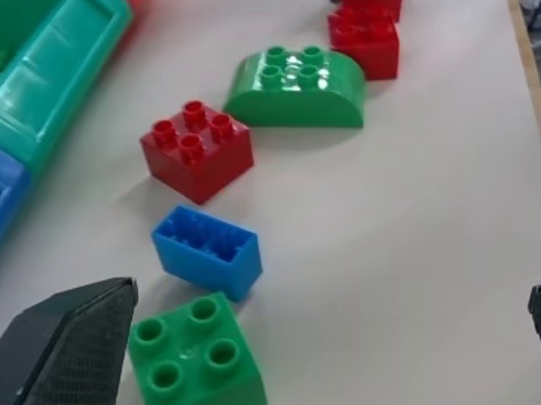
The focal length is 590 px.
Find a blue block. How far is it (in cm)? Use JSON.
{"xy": [208, 251], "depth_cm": 19.1}
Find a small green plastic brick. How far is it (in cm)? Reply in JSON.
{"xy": [195, 367], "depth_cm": 16.3}
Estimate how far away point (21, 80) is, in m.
0.228
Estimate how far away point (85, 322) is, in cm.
7.9
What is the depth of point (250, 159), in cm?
24.5
